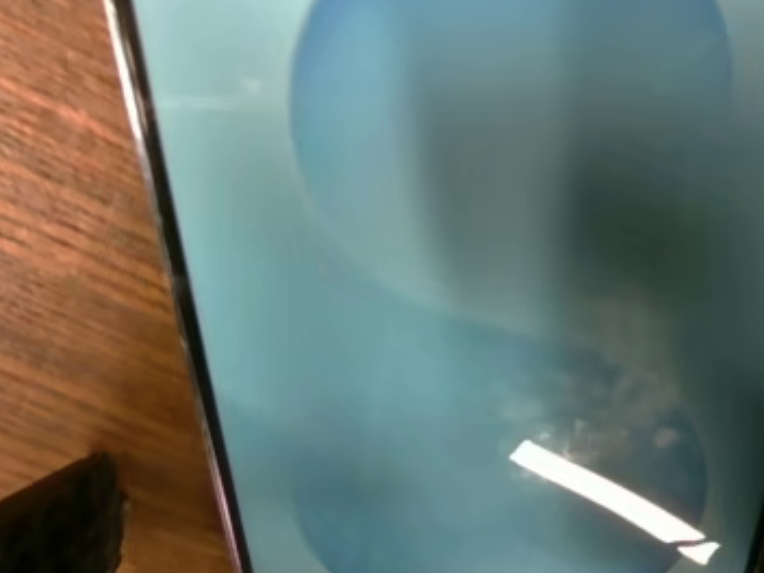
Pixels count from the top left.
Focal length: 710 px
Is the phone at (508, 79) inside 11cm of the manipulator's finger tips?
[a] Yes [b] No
[a]
